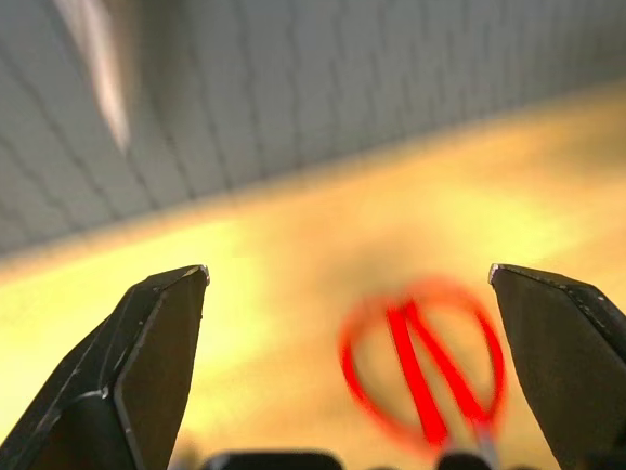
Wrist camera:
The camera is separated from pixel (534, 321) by 9 cm.
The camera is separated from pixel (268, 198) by 31 cm.
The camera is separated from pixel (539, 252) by 28 cm.
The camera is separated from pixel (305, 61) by 23 cm.
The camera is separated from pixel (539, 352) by 8 cm.
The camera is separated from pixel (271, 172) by 30 cm.
